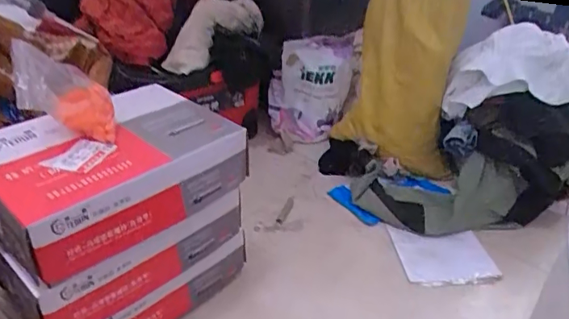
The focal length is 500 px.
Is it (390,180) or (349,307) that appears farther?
(390,180)

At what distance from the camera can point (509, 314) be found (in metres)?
0.996

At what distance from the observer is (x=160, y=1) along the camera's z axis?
961 millimetres

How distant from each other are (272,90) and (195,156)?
449 millimetres

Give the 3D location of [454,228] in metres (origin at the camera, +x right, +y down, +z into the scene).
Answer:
(0.409, 0.166, 1.200)

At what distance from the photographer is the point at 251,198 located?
115.3cm

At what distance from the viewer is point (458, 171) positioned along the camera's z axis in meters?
1.321

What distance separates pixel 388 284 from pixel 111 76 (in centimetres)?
71.9

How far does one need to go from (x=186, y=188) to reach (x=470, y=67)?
26.87 inches

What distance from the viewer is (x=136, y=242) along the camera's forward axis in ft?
2.450

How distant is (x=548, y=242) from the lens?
112.5cm

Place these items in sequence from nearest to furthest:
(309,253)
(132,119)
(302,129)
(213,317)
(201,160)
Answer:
(201,160) < (132,119) < (213,317) < (309,253) < (302,129)

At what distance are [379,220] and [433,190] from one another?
0.142 m

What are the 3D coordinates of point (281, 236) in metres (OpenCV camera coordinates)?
(-0.007, 0.174, 1.124)

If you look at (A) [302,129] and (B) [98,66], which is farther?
(A) [302,129]

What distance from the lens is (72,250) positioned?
2.192 feet

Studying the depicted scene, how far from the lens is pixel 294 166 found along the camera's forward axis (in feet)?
4.174

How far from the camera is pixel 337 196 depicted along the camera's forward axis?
1.214 meters

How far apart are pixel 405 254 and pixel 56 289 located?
705 mm

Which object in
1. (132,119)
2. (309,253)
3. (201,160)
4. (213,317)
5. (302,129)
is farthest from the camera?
(302,129)

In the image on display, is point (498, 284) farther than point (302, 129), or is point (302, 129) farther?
point (302, 129)

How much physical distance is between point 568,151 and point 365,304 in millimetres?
613

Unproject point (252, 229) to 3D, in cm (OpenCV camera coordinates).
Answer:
(-7.3, 15.7, 112.2)
